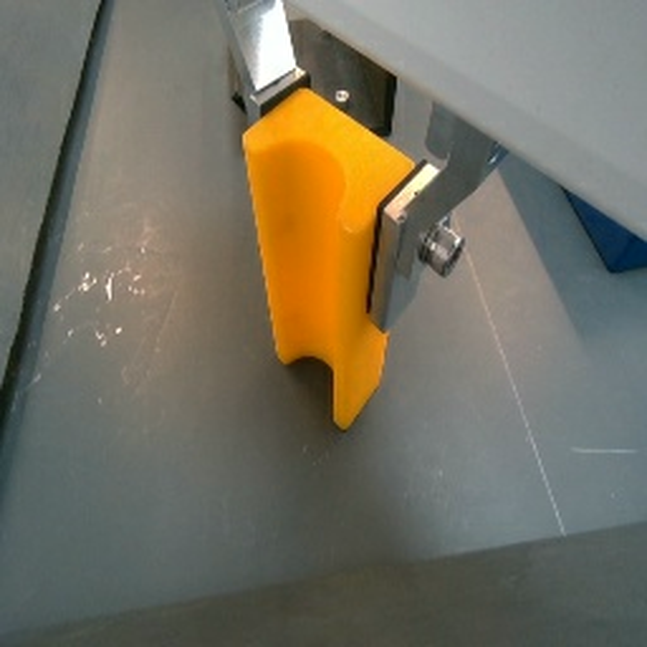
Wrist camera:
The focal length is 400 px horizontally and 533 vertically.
depth of point (483, 147) (inches) = 3.7
point (137, 49) range from camera (inches) = 13.1
measured depth of point (185, 163) (inches) = 10.6
distance from camera to point (398, 147) (inches) = 10.7
point (577, 307) or point (291, 539) farther away = point (577, 307)
